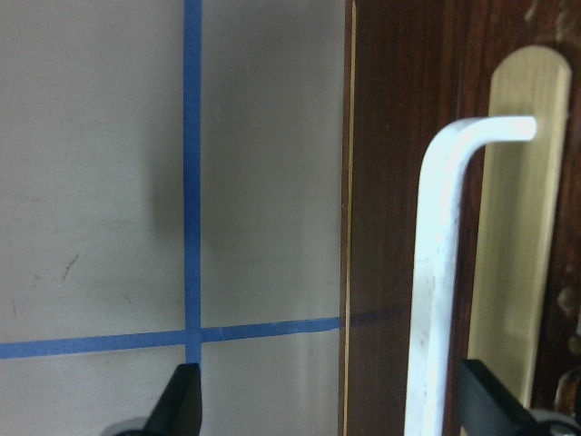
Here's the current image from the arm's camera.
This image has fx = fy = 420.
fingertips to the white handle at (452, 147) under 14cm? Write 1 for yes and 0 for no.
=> 1
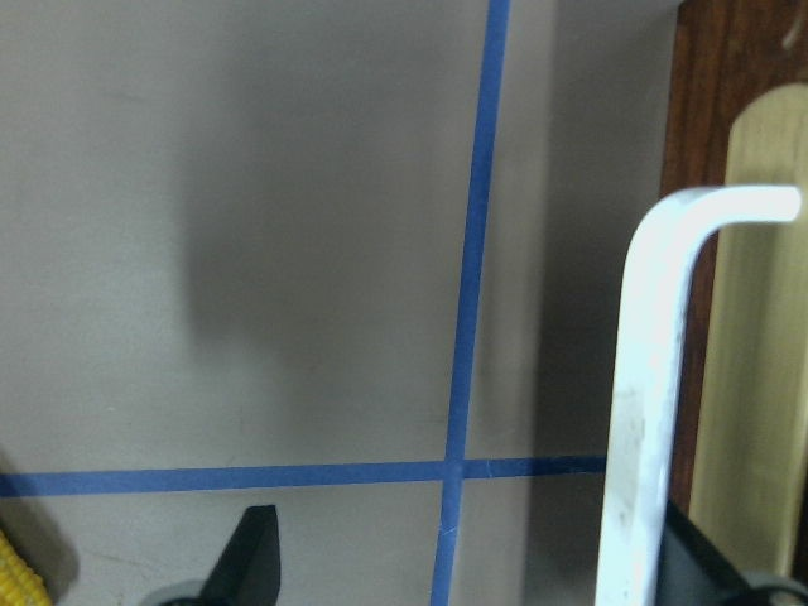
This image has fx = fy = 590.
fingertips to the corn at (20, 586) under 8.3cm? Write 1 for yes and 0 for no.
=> 0
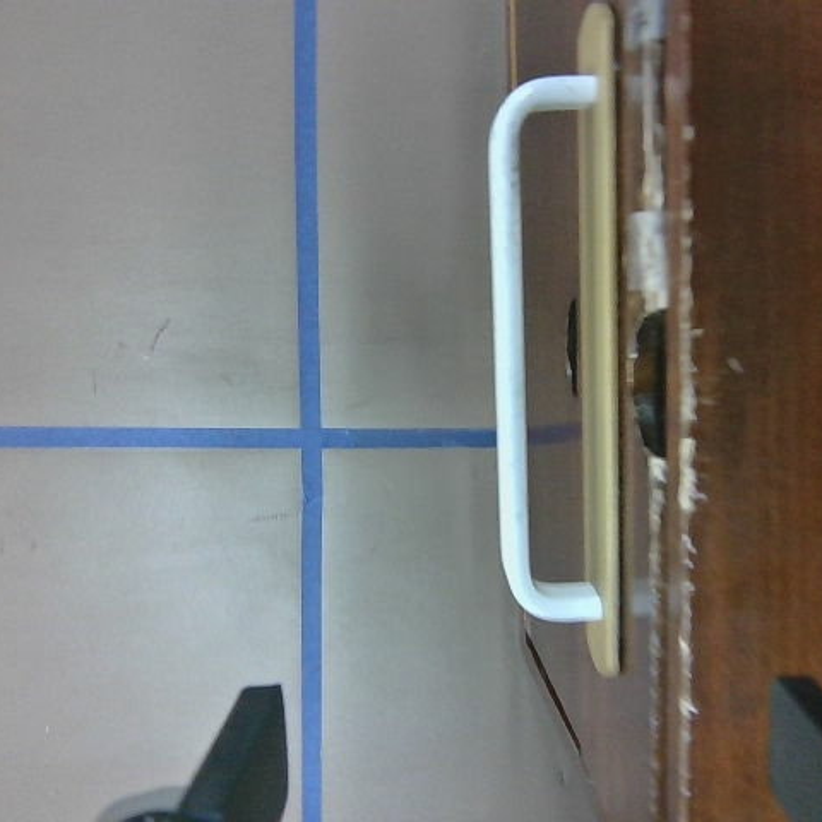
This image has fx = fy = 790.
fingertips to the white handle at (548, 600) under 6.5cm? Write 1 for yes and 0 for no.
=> 0
